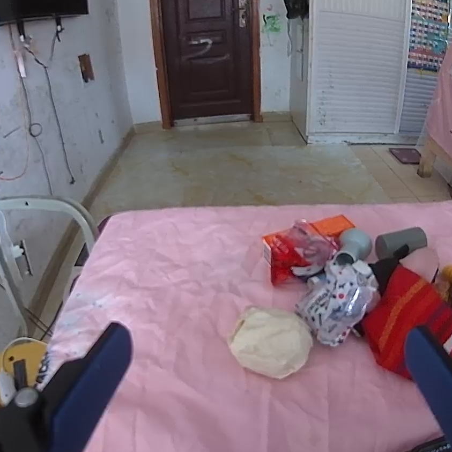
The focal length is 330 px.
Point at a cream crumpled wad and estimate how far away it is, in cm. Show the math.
Location: (270, 341)
Edge pixels: (234, 329), (308, 354)
Size in the image = √((308 - 234)² + (354 - 329)²) = 78 px
Physical size ≈ 5.2 cm
Depth = focal length · physical size / size in the image = 330 · 5.2 / 78 = 22.0 cm
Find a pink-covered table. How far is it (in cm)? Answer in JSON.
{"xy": [182, 399], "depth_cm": 19.7}
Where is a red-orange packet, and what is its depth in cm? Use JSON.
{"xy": [297, 246], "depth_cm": 26.1}
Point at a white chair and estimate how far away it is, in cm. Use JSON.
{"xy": [37, 204], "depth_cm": 45.2}
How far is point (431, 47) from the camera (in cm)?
207.5
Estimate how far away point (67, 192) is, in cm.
149.8
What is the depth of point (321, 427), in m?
0.183
